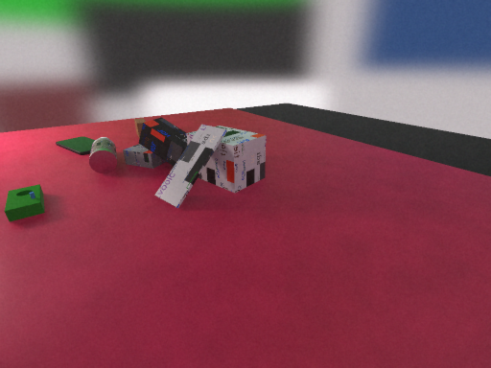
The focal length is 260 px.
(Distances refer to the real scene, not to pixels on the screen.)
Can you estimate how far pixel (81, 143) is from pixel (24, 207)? 35.0 cm
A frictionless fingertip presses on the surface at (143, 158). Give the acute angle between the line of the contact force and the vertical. 89 deg
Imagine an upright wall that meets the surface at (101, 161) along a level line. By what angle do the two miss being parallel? 0 deg
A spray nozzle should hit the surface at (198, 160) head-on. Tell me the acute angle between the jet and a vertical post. 42 deg
